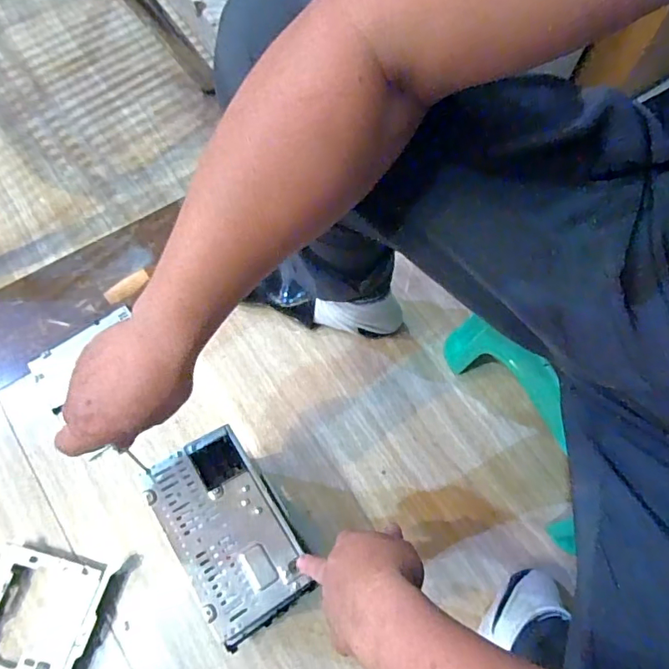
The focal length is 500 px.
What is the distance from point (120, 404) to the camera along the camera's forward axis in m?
0.361

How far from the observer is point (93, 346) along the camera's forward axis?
0.377 metres

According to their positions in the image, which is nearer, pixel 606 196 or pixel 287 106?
pixel 287 106

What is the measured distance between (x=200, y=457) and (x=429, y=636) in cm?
30.9

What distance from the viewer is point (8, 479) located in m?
0.699

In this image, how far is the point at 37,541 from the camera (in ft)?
2.171

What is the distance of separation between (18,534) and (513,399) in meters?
0.699

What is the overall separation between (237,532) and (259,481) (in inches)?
2.05

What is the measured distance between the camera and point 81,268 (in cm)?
81.6

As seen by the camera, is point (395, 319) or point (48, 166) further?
point (48, 166)

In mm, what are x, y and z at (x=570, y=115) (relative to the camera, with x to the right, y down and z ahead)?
(172, -157, 359)

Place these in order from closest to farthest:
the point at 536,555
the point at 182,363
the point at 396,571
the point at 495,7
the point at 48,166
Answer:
the point at 495,7 < the point at 396,571 < the point at 182,363 < the point at 536,555 < the point at 48,166

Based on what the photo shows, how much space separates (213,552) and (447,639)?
0.274m

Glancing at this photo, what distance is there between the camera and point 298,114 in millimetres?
273

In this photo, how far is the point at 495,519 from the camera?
0.657 meters

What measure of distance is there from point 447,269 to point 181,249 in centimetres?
19.9

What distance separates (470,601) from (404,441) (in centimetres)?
22.0

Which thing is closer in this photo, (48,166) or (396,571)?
(396,571)

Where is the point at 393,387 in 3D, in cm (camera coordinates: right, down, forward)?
(9.0, 8.1, 73.9)

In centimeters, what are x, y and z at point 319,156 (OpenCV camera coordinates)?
(-0.7, -9.8, 28.6)

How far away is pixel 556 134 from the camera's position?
361 mm

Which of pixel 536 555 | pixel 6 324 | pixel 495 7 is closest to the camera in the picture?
pixel 495 7

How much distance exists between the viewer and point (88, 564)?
24.95 inches
